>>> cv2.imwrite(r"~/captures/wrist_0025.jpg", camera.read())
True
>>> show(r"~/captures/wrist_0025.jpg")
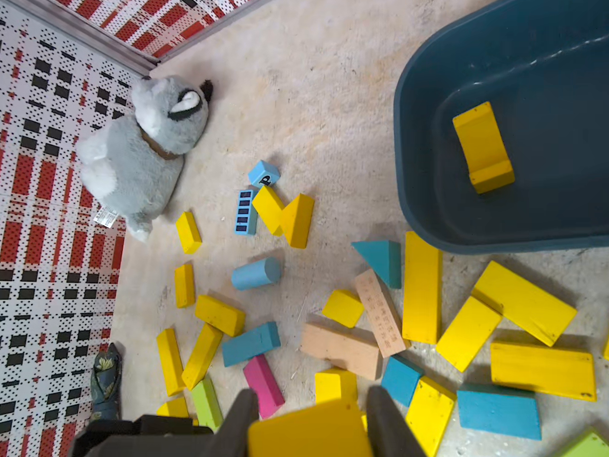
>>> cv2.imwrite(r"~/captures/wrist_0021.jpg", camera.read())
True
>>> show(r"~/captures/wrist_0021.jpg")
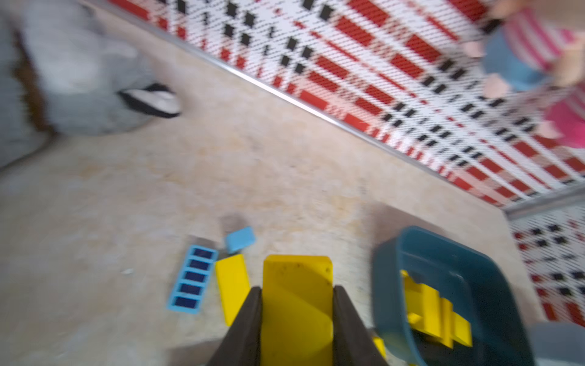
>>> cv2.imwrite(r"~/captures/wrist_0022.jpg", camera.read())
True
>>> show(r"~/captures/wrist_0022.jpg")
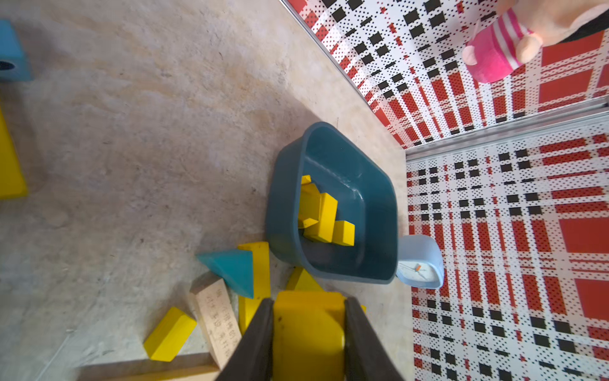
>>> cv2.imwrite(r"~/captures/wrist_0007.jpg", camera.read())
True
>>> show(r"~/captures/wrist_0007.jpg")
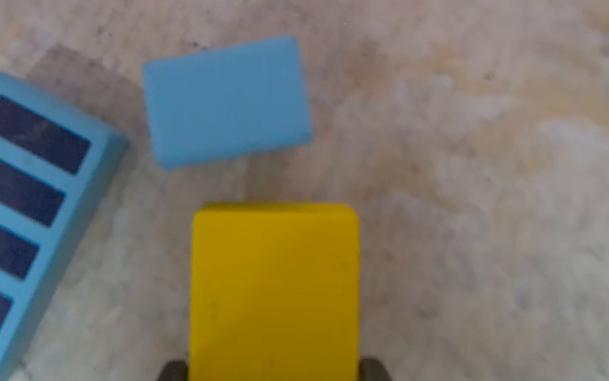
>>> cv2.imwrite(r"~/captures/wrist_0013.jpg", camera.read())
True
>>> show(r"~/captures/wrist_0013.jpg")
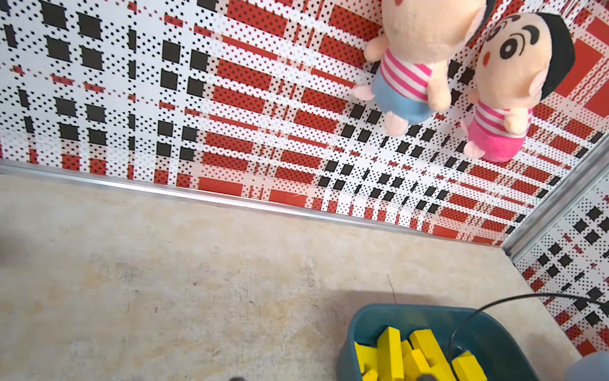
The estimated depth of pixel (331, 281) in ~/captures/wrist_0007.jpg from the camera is 8.8 centimeters.
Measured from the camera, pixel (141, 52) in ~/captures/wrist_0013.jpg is 40.0 centimeters away.
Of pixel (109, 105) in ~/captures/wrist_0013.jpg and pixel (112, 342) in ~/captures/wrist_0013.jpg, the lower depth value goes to pixel (112, 342) in ~/captures/wrist_0013.jpg.
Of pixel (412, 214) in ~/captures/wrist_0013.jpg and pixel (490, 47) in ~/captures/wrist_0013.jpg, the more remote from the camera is pixel (412, 214) in ~/captures/wrist_0013.jpg.
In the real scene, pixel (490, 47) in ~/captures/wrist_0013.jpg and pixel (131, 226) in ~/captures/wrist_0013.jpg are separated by 49.6 centimeters, point to point.
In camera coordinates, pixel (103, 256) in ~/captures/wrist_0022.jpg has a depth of 14.8 centimeters.
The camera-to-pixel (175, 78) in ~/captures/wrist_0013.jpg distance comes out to 42.4 centimeters.
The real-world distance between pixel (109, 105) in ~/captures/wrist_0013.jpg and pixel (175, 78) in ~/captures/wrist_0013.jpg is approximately 9.1 centimeters.
